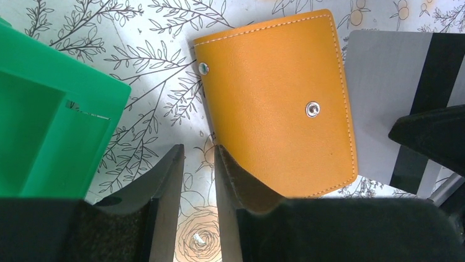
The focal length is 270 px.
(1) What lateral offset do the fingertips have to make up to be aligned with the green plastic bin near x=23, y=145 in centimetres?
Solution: left: 8.3
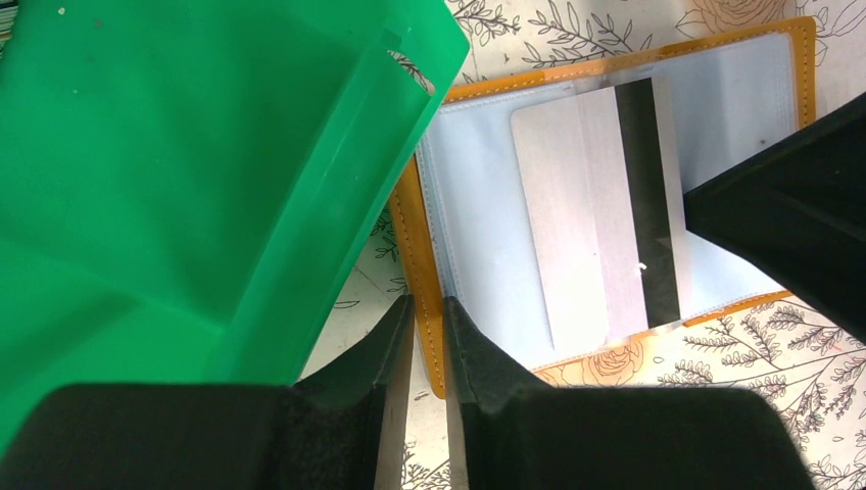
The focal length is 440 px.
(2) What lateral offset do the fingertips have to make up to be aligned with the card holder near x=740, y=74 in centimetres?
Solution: right: 10.6
